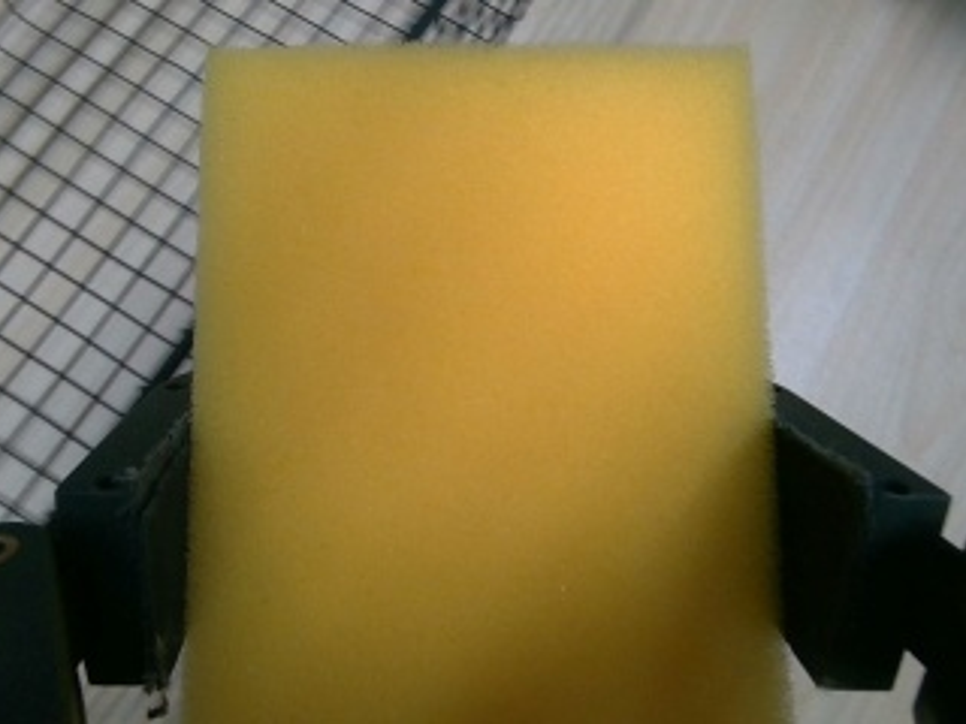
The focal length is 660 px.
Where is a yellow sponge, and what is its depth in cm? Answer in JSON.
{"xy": [481, 556], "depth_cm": 7.3}
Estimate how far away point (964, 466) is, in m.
0.203
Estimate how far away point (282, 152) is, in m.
0.075
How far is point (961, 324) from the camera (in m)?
0.212
